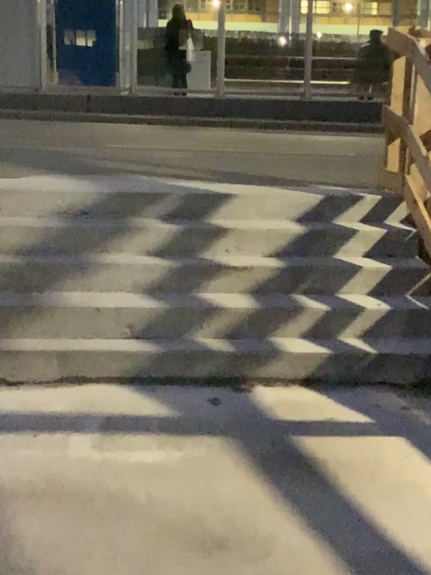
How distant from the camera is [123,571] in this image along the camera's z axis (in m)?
3.02

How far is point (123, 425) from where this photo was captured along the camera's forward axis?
430 cm

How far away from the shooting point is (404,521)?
11.3ft

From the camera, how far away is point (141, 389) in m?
4.78

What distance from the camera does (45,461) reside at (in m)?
3.87

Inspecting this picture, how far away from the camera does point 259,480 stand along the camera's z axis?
376cm

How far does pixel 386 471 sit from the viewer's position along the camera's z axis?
3.88 m

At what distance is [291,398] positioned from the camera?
4.72m
